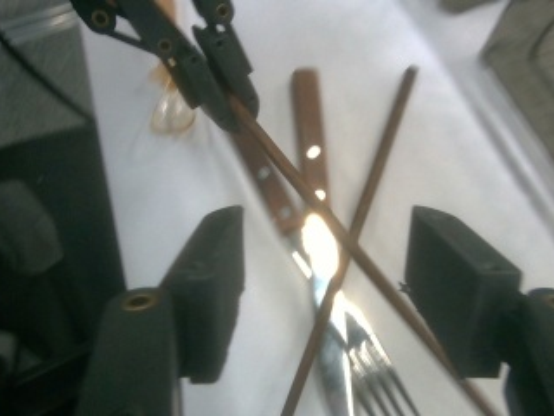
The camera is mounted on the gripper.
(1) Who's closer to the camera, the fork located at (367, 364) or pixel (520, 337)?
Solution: pixel (520, 337)
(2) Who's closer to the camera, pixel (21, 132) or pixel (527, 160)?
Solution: pixel (527, 160)
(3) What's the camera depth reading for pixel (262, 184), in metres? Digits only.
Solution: 0.207
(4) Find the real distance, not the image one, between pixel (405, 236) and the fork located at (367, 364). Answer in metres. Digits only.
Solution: 0.069
